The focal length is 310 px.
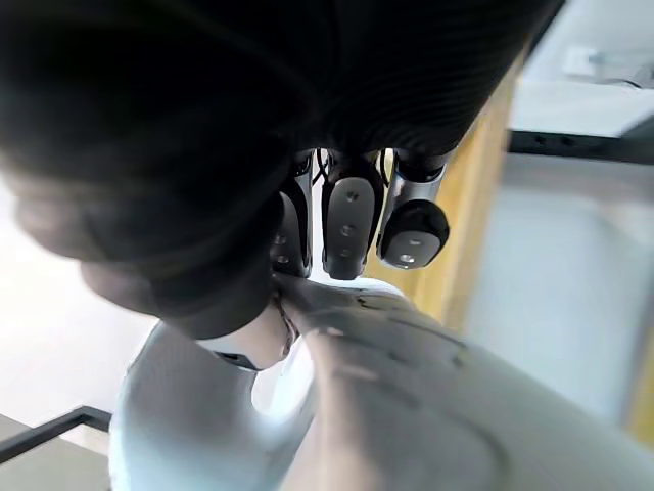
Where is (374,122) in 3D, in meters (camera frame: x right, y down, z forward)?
(0.012, -0.029, 0.067)

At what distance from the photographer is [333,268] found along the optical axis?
0.419 feet

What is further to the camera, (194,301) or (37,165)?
(194,301)

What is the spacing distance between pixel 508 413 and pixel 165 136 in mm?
88

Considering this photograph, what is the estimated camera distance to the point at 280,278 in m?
0.118

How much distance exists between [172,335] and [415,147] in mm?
91

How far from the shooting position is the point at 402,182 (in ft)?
0.346

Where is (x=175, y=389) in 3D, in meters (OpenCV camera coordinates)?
(-0.043, 0.039, 0.092)

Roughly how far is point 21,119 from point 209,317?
0.158 feet

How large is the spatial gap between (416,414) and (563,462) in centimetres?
3.1

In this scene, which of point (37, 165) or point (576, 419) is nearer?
point (37, 165)

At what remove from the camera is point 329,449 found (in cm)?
6.2

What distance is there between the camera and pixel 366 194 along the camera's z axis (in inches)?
3.74

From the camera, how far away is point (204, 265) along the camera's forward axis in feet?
0.195

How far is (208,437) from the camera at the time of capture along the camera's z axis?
91 mm

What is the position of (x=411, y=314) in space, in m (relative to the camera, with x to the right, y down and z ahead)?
(0.033, 0.020, 0.110)

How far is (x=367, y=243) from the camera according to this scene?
0.117 metres

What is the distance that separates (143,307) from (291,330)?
58 mm

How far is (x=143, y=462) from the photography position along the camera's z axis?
7.9 cm

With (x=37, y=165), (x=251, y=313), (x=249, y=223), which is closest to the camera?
(x=37, y=165)

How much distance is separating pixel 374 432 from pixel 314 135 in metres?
0.065

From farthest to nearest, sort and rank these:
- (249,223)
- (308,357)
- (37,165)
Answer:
1. (308,357)
2. (249,223)
3. (37,165)

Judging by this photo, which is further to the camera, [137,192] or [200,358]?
[200,358]
